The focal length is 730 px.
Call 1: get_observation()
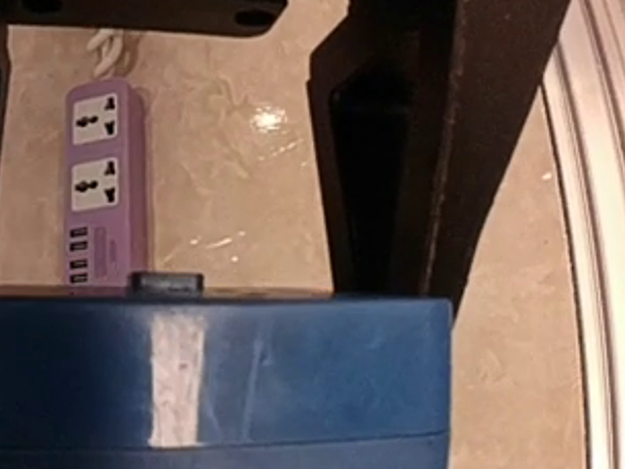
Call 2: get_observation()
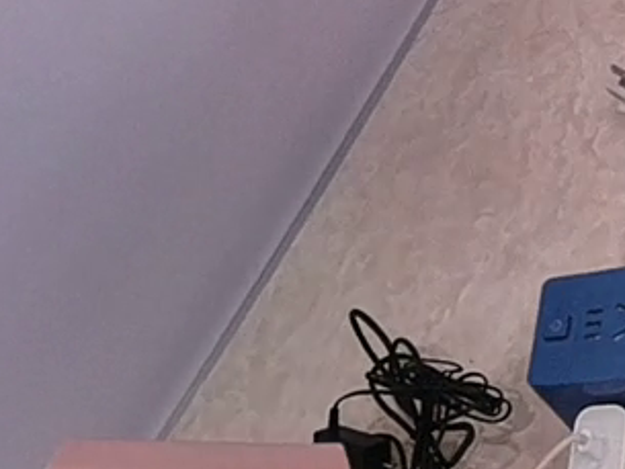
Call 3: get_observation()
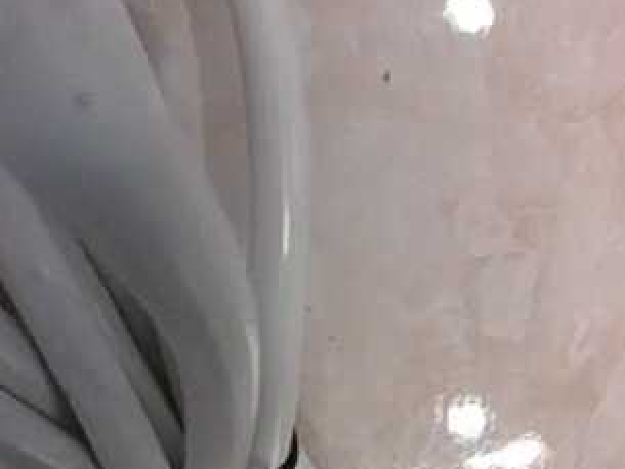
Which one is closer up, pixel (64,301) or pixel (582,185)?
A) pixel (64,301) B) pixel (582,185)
A
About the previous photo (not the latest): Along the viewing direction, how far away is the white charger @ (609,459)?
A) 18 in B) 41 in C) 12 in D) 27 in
C
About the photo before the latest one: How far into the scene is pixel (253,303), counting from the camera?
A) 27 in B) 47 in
A
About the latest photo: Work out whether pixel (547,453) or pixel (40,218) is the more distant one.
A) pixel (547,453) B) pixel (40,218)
A
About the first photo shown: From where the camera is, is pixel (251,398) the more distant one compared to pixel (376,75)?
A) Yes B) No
B
